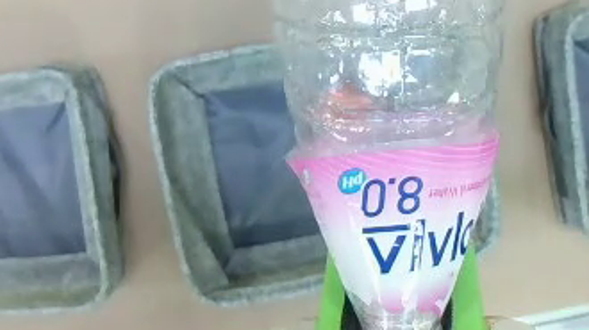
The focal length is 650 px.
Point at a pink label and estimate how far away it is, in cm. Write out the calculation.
Location: (398, 209)
Edges: (393, 149), (409, 309)
Apparent size = sqrt((409 - 393)**2 + (309 - 149)**2) = 161 px
True size ~ 3.0 cm
Depth = focal length * true size / apparent size = 650 * 3.0 / 161 = 12.1 cm
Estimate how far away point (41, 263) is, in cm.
60.6
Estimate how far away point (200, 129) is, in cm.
60.1
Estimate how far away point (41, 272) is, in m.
0.606
